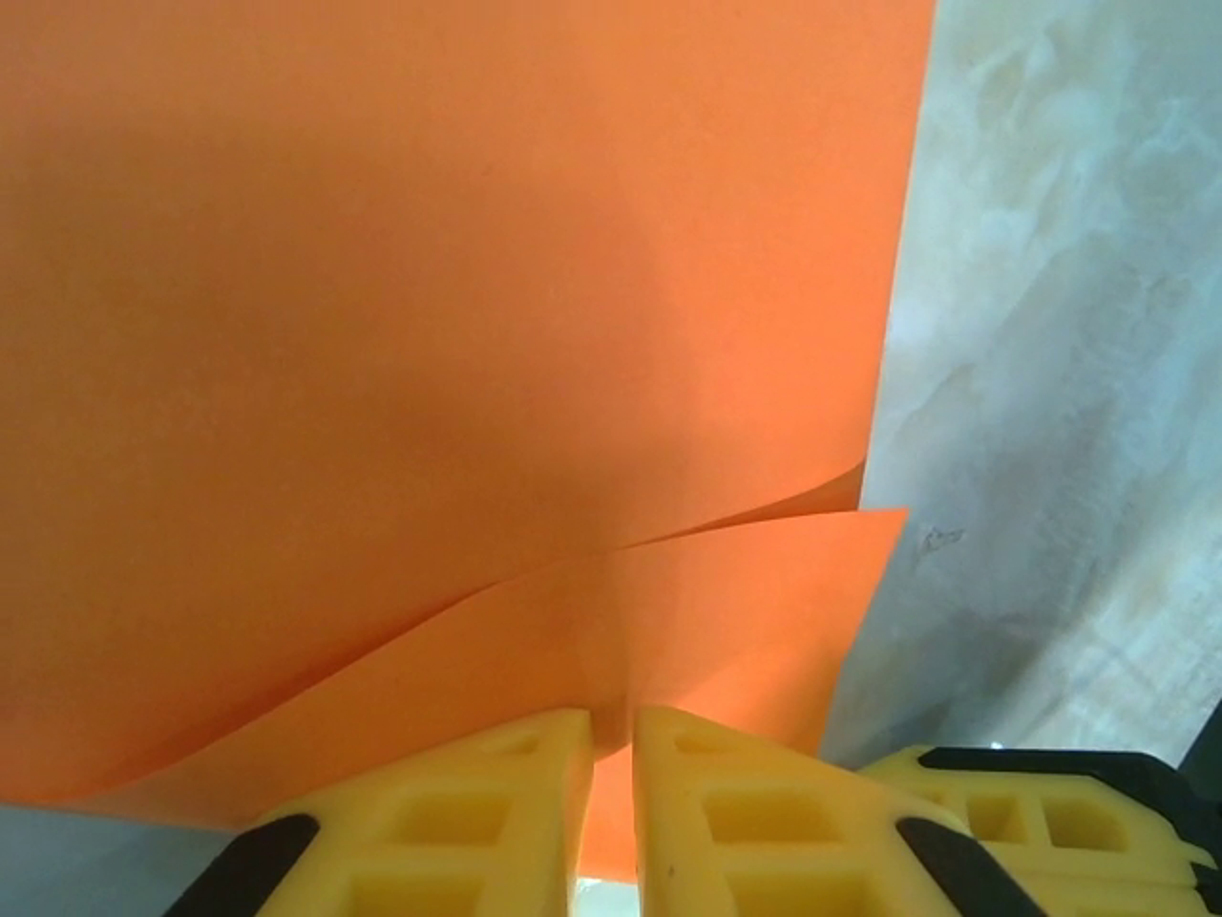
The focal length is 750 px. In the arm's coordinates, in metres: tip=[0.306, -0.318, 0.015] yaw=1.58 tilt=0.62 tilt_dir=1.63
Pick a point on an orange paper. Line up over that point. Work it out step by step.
Orange paper: pixel (413, 304)
Spot straight below the gripper: (605, 739)
Error right in the image ~ -0.018 m
Error up in the image ~ 0.056 m
Image right, in the arm's axes = (cos(yaw), sin(yaw)) = (cos(1.58), sin(1.58)) = (-0.009, 1.000)
Image up, in the arm's axes = (-sin(yaw), cos(yaw)) = (-1.000, -0.009)
Move = error right * image right + error up * image up = -0.018 * (-0.009, 1.000) + 0.056 * (-1.000, -0.009) = (-0.056, -0.019) m
Target = tip + move = (0.306, -0.318) + (-0.056, -0.019) = (0.250, -0.337) m
Length of the move = sqrt((-0.056)**2 + (-0.019)**2) = 0.059 m
Lined up already (within 0.02 m)? 0.059 >= 0.02, so no
